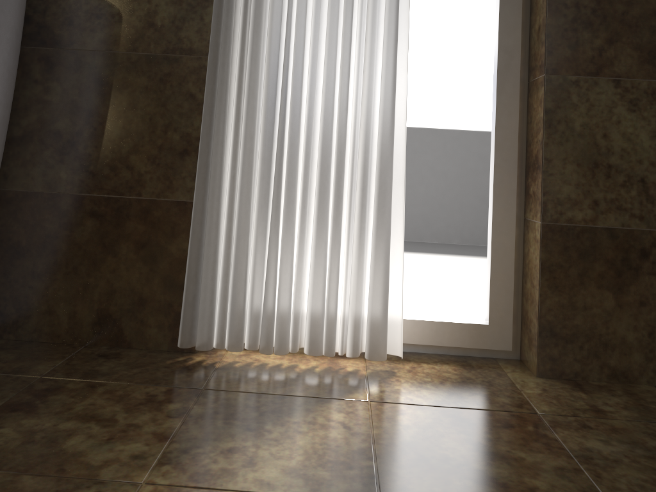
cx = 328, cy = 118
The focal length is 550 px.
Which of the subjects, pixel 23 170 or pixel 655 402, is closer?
pixel 655 402

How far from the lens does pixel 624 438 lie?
1.01 metres

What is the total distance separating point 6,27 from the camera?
3.88 ft

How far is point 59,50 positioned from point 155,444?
3.09ft

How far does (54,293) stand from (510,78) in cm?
126

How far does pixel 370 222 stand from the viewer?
132 centimetres

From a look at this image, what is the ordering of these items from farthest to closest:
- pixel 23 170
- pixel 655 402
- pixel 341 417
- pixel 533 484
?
pixel 23 170
pixel 655 402
pixel 341 417
pixel 533 484

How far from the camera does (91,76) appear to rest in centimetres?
138

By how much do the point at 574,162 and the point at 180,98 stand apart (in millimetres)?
970

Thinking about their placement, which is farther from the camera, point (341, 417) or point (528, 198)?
point (528, 198)

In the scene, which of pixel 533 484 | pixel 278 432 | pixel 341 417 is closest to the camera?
pixel 533 484

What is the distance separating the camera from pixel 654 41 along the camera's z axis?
1.35 metres

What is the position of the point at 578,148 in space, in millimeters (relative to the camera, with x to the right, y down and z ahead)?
(602, 71, 1329)

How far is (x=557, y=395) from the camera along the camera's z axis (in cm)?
119

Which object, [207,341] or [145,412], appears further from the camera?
[207,341]

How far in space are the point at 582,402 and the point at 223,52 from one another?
1.09 meters

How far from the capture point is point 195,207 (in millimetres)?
1290

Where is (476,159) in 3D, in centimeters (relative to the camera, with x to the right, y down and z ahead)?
(105, 28, 389)

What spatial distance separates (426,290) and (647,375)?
1.07 m

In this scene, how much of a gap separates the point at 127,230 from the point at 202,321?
0.29 meters

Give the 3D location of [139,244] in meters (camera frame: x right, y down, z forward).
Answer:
(-0.45, 0.30, 1.34)

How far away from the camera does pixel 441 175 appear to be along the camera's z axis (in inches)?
153

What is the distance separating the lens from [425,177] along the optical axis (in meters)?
3.89
